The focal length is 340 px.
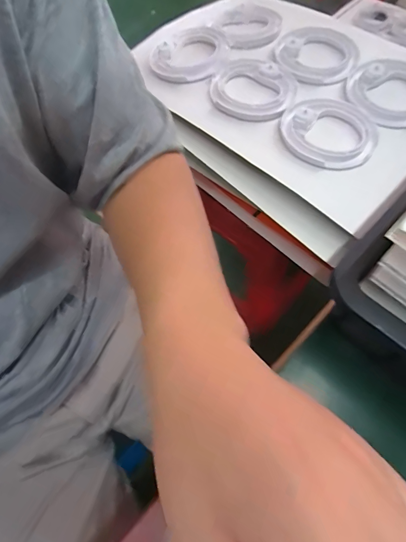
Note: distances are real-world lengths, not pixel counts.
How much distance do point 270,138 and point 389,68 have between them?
22.9 centimetres

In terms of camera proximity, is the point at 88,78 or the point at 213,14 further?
the point at 213,14

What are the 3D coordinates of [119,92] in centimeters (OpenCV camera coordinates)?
(-5.9, -12.7, 24.3)

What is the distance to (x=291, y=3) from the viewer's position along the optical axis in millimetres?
675

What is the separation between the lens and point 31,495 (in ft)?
1.201

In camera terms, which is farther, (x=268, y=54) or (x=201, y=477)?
(x=268, y=54)

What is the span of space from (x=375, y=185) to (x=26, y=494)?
0.544 metres

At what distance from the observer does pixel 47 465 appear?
1.279 feet

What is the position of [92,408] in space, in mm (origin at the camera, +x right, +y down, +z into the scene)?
(-134, 167, 416)

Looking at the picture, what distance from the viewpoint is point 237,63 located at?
22.12 inches

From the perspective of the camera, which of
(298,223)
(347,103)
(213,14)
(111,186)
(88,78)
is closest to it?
(88,78)

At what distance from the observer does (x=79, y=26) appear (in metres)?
0.203

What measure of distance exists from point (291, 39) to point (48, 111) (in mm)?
501

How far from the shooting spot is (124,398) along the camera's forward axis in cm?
43.1

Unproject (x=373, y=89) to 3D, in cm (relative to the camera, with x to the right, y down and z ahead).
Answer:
(26.5, -28.1, 53.0)

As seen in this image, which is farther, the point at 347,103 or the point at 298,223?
the point at 347,103

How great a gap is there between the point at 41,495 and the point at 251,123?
0.538m

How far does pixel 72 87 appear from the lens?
0.712ft

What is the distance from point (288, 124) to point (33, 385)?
46.4cm

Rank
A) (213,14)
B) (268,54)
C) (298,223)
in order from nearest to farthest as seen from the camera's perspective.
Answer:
(298,223)
(268,54)
(213,14)

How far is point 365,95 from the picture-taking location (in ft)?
1.707

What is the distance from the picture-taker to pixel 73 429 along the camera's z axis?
407 mm

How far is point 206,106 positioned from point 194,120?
0.032 metres
